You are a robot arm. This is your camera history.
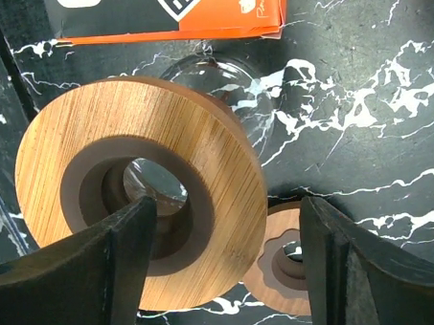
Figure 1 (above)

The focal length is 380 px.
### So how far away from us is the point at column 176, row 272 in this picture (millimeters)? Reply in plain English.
The z-distance from the camera to the point at column 176, row 272 is 156 mm.

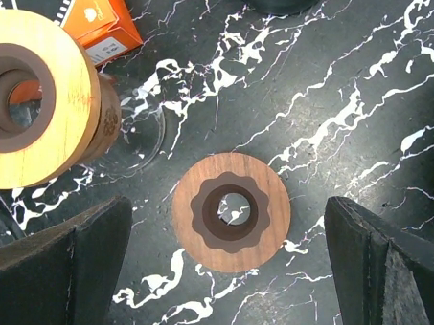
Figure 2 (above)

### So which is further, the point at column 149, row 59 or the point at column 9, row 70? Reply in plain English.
Looking at the point at column 149, row 59 and the point at column 9, row 70, the one further back is the point at column 149, row 59.

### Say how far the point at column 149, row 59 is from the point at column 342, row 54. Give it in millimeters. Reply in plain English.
Taking depth into account, the point at column 149, row 59 and the point at column 342, row 54 are 175 mm apart.

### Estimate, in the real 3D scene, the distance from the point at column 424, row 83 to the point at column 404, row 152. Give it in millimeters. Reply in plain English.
Taking depth into account, the point at column 424, row 83 and the point at column 404, row 152 are 62 mm apart.

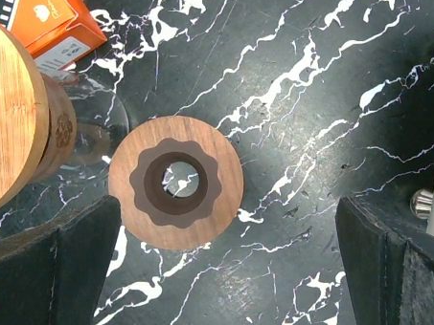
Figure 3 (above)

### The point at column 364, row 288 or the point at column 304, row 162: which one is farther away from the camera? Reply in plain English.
In this photo, of the point at column 364, row 288 and the point at column 304, row 162, the more distant one is the point at column 304, row 162.

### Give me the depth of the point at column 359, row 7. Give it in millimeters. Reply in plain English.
From the lens, the point at column 359, row 7 is about 290 mm away.

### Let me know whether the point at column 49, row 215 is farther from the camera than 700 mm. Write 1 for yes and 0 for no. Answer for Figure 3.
0

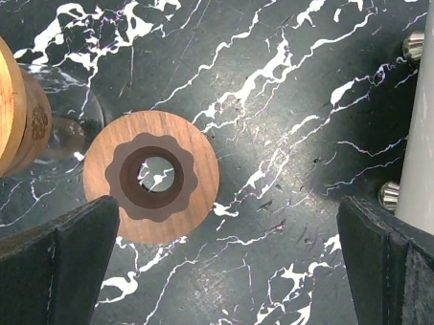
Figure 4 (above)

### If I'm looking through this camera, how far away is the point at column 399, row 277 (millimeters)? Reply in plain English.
The point at column 399, row 277 has a depth from the camera of 90 mm.

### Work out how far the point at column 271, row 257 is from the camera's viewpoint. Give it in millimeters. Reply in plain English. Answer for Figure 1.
The depth of the point at column 271, row 257 is 286 mm.

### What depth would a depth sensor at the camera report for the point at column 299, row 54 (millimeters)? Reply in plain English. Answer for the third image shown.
Relative to the camera, the point at column 299, row 54 sits at a depth of 296 mm.

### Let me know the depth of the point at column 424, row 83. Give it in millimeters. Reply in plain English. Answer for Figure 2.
The point at column 424, row 83 sits 311 mm from the camera.

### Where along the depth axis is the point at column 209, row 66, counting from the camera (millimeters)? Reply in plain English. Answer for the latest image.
The distance from the camera to the point at column 209, row 66 is 307 mm.

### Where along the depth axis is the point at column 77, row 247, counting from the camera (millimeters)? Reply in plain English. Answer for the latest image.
The distance from the camera to the point at column 77, row 247 comes out to 114 mm.

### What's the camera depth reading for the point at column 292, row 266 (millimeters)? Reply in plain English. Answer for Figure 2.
The camera is separated from the point at column 292, row 266 by 330 mm.

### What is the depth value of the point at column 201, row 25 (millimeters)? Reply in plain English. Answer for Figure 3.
Looking through the camera, the point at column 201, row 25 is about 301 mm away.

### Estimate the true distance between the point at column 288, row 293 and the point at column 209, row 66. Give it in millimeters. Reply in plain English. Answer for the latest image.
The point at column 209, row 66 lies at a distance from the point at column 288, row 293 of about 202 mm.

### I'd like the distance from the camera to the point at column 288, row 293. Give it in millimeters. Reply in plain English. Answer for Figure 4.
Along the camera's viewing axis, the point at column 288, row 293 is 316 mm out.

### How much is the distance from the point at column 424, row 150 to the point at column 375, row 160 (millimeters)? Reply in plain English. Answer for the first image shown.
The distance from the point at column 424, row 150 to the point at column 375, row 160 is 35 mm.

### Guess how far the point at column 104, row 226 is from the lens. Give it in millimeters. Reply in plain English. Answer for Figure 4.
The point at column 104, row 226 appears at a camera distance of 136 mm.

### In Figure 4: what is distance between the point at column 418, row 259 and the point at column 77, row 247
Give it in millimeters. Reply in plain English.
The segment joining the point at column 418, row 259 and the point at column 77, row 247 has a length of 92 mm.

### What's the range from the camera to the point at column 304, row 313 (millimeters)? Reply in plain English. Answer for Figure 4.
The z-distance from the camera to the point at column 304, row 313 is 317 mm.

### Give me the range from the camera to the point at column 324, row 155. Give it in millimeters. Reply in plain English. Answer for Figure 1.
The point at column 324, row 155 appears at a camera distance of 276 mm.

